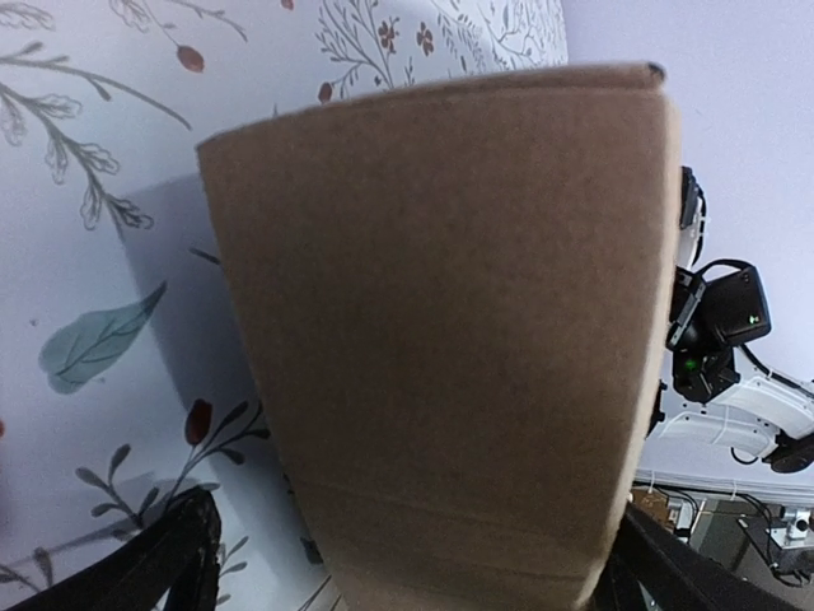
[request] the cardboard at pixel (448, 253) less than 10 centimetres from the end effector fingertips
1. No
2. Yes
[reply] 2. Yes
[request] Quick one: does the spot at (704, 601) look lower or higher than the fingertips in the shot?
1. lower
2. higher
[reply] 1. lower
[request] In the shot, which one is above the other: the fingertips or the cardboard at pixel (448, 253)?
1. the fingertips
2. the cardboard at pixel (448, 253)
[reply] 2. the cardboard at pixel (448, 253)
